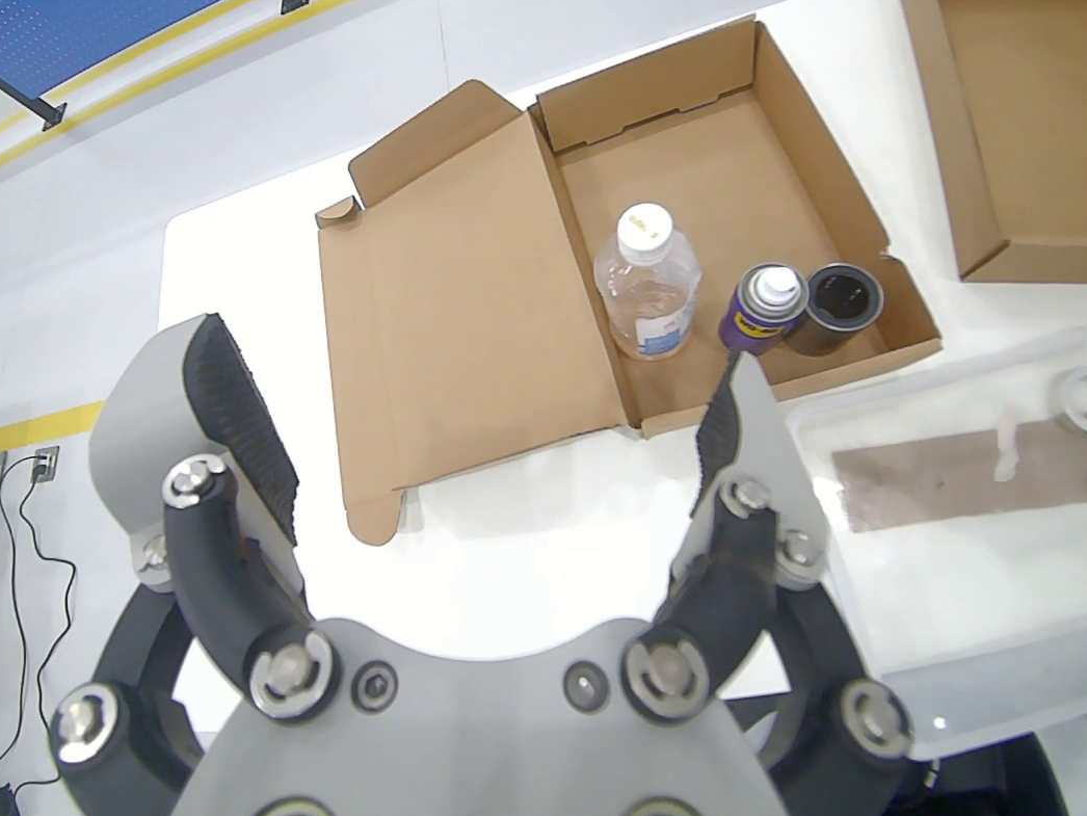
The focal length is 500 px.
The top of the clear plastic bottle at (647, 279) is 0.185 meters above the table.
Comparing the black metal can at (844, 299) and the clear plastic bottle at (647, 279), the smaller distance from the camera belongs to the clear plastic bottle.
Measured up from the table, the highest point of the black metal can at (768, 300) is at 0.113 meters.
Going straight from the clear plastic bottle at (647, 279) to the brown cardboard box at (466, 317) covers 0.192 meters.
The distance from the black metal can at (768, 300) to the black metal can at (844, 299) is 0.076 meters.
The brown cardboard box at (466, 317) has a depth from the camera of 0.450 meters.
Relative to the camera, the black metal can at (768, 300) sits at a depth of 0.321 meters.
